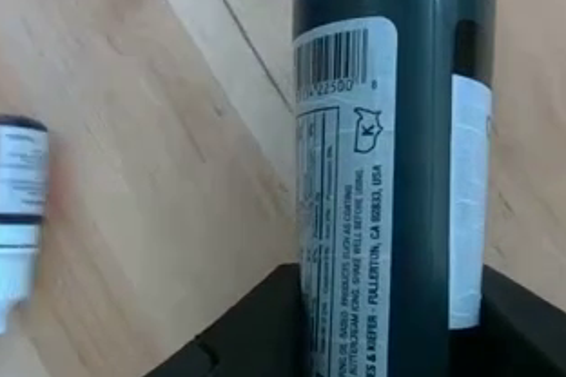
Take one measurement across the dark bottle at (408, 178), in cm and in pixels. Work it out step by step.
Actual size ≈ 2.9 cm
Opposite edges: (298, 178), (487, 178)
Size in pixels = 487 - 298 = 189 px
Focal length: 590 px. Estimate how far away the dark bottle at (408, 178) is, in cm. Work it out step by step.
Distance = focal length * actual size / size in pixels = 590 * 2.9 / 189 = 9.1 cm
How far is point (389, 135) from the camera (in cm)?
8.6
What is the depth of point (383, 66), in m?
0.086
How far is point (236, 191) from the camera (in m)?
0.138
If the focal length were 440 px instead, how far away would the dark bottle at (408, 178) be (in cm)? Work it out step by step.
Distance = focal length * actual size / size in pixels = 440 * 2.9 / 189 = 6.8 cm
